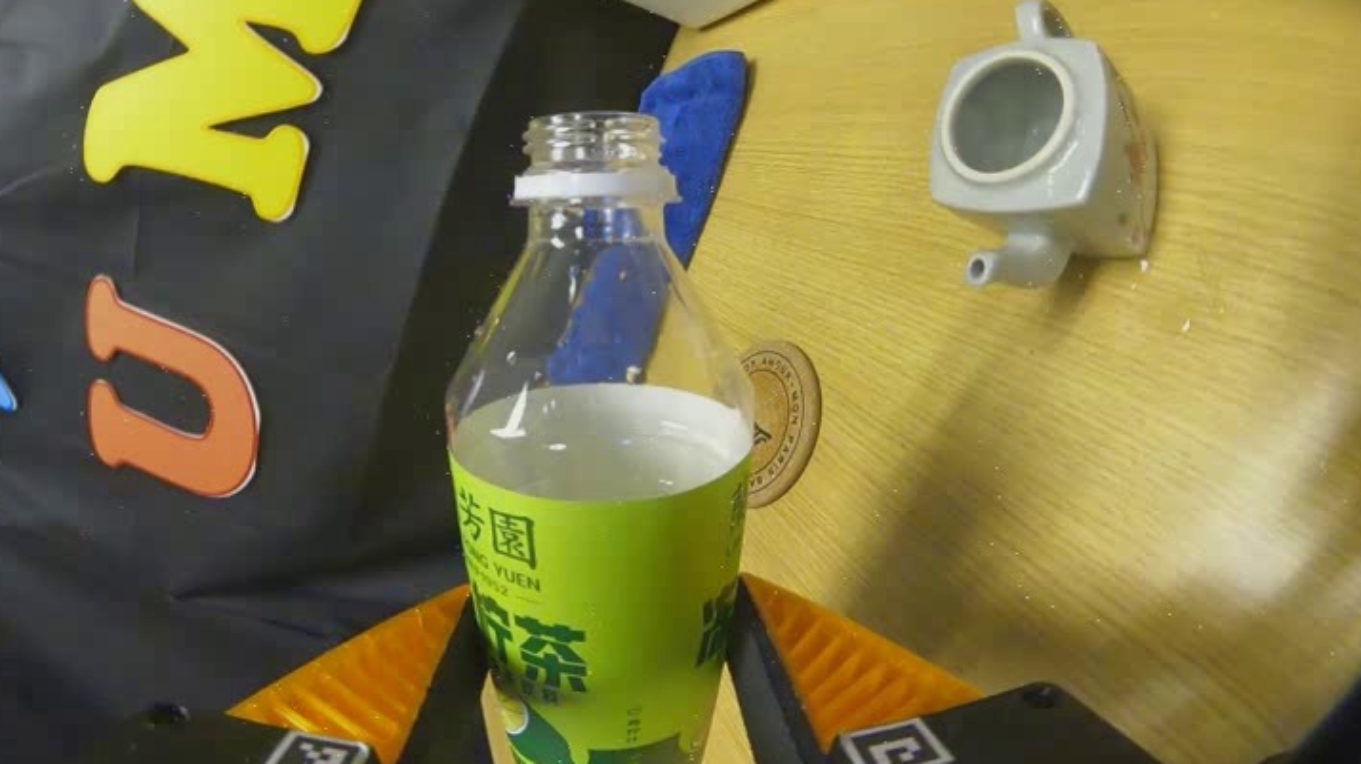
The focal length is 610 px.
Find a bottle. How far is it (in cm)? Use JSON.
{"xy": [601, 410], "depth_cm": 9.4}
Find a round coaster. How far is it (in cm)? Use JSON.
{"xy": [778, 368], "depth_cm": 29.3}
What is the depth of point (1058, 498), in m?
0.143
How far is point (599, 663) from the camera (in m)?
0.097
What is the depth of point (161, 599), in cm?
65.6
